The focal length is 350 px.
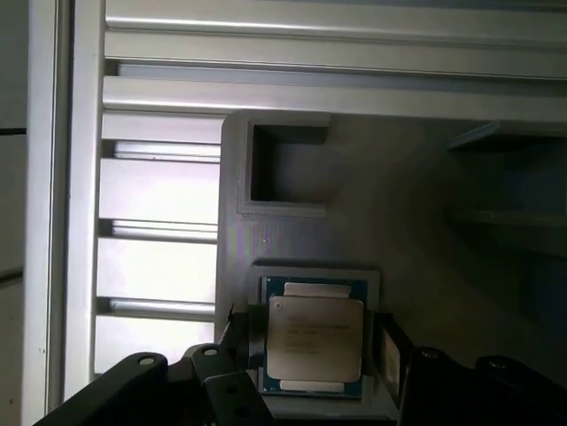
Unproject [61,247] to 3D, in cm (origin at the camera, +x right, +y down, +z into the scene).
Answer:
(-11.4, 1.5, 17.8)

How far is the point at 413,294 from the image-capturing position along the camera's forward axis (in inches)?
6.57

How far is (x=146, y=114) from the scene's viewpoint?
6.75 inches

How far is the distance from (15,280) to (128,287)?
351 millimetres

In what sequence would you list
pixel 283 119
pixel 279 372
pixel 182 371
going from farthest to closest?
1. pixel 279 372
2. pixel 283 119
3. pixel 182 371

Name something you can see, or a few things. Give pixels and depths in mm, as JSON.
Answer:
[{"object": "cpu", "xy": [314, 341], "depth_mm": 158}]

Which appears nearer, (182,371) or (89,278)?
(182,371)

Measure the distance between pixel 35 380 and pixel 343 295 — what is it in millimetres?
162

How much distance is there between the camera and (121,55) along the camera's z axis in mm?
170

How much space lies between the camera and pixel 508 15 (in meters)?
0.17

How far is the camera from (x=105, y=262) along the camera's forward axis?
17.5cm

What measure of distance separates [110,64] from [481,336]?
0.23 metres

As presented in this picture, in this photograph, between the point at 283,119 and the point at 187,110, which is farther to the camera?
the point at 187,110

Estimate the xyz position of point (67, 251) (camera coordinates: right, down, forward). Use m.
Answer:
(-0.110, 0.017, 0.176)

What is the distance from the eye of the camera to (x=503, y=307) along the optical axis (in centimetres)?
16.7

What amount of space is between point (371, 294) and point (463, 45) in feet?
0.42

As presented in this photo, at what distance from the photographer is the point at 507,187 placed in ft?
0.53

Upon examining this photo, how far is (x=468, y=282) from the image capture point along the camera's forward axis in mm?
166
